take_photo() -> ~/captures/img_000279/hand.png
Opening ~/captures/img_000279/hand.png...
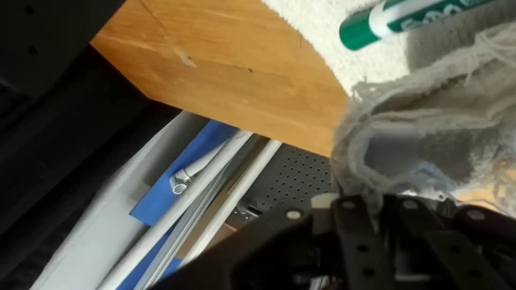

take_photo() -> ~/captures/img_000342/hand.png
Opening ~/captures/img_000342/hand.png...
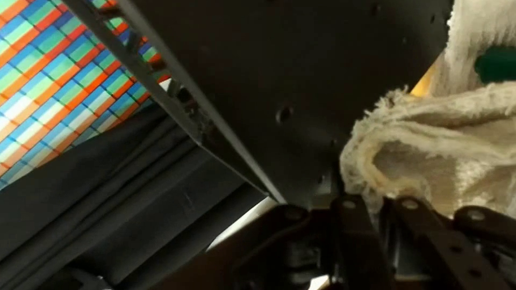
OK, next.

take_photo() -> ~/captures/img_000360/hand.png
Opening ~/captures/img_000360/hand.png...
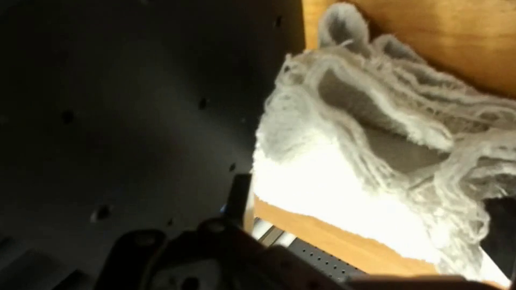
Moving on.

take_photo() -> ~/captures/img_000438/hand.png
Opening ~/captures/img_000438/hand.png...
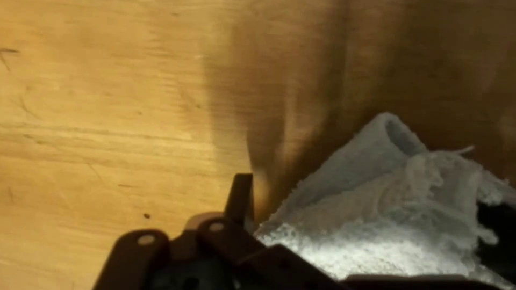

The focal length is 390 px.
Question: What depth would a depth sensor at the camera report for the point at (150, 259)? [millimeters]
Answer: 102 millimeters

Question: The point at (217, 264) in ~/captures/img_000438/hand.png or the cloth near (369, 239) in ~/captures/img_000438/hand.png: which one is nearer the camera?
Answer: the point at (217, 264) in ~/captures/img_000438/hand.png

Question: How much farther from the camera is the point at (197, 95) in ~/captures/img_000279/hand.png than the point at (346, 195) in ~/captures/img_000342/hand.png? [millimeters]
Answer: 391 millimeters

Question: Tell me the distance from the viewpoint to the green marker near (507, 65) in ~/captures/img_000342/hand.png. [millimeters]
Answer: 186 millimeters

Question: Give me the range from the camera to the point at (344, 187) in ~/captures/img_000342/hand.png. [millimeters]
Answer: 143 millimeters

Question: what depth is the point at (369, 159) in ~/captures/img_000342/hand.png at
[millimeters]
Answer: 151 millimeters

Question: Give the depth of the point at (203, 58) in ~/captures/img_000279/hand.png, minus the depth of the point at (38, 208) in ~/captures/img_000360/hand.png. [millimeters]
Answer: 290 millimeters

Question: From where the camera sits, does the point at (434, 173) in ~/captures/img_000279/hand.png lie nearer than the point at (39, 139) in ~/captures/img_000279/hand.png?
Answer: yes

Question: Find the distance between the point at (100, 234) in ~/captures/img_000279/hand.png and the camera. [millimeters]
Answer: 1236 millimeters

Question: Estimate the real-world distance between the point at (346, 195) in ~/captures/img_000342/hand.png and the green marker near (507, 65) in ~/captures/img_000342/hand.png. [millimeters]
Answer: 122 millimeters

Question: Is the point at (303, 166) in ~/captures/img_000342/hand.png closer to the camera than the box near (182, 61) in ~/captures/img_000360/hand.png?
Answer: no

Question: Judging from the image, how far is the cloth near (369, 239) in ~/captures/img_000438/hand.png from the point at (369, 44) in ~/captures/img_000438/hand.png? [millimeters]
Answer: 65 millimeters

